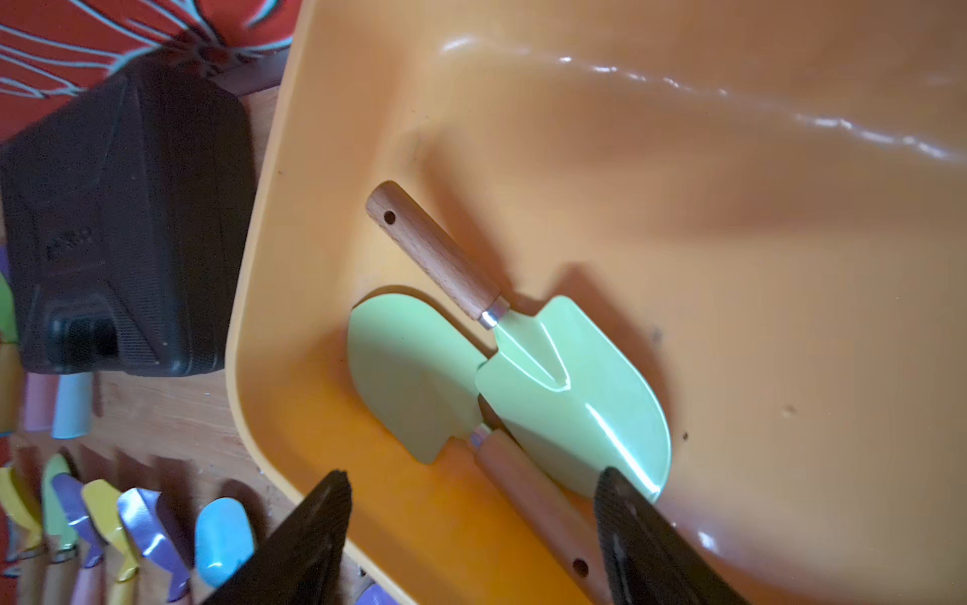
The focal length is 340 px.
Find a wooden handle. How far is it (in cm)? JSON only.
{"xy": [394, 210], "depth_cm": 17.0}
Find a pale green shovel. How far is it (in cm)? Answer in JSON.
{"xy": [569, 394], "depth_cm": 17.4}
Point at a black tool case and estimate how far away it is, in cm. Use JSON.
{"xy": [129, 175], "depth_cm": 21.3}
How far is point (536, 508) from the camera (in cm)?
16.3
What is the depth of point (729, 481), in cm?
15.2
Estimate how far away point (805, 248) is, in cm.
13.6
